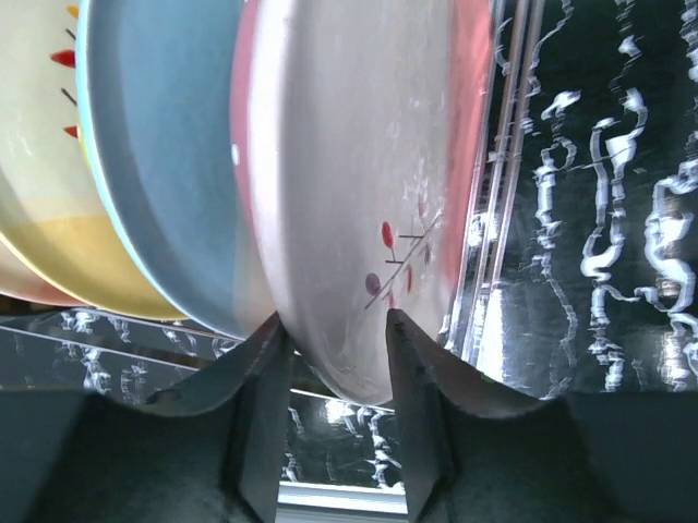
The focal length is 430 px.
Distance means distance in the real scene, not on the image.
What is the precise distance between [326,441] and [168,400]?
1.003 ft

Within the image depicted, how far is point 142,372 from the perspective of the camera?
38.1 cm

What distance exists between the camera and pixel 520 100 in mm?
282

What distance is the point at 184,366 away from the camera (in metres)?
0.371

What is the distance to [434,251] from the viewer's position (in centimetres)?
22.1

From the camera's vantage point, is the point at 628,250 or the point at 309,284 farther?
the point at 628,250

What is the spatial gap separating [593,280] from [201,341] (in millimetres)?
308

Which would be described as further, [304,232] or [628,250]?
[628,250]

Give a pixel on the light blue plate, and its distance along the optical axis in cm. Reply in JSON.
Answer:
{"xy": [164, 142], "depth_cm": 14.2}

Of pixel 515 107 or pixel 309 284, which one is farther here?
pixel 515 107

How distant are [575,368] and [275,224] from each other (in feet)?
0.914

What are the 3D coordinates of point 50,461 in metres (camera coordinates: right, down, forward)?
(-0.022, 0.014, 0.031)

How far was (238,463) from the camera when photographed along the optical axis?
0.213ft

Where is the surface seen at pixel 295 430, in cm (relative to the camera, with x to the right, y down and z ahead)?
(-4.7, 13.9, 35.6)

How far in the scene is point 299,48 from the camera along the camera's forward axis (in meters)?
0.094

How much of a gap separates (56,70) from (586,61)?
0.292 meters

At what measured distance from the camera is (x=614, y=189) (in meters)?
0.277

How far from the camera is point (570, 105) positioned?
27.6cm

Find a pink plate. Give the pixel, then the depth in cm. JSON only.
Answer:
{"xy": [349, 163], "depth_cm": 12.4}
